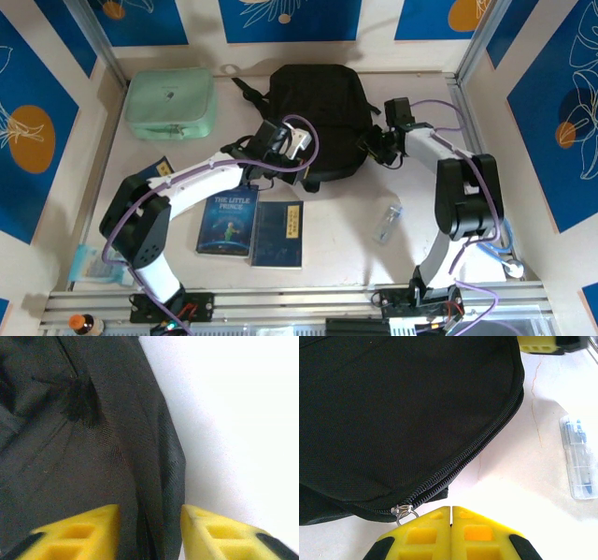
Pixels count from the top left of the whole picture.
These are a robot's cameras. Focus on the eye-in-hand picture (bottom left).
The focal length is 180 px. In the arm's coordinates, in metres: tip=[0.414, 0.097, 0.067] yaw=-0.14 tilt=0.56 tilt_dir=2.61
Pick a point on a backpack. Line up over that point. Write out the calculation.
Backpack: pixel (69, 453)
Going straight down, the gripper lands at: (178, 484)
Offset right in the picture ≈ -0.109 m
Offset up in the picture ≈ 0.007 m
Picture right, in the arm's axes = (cos(yaw), sin(yaw)) = (cos(-0.14), sin(-0.14)) = (0.990, -0.140)
Picture up, in the arm's axes = (-sin(yaw), cos(yaw)) = (0.140, 0.990)
Move = offset right * picture right + offset up * picture up = -0.109 * (0.990, -0.140) + 0.007 * (0.140, 0.990) = (-0.107, 0.022) m
New position = tip + move = (0.414, 0.097) + (-0.107, 0.022) = (0.307, 0.119) m
Length of the move = sqrt((-0.107)^2 + 0.022^2) = 0.109 m
Lined up to begin with (within 0.02 m)? 0.109 >= 0.02, so no
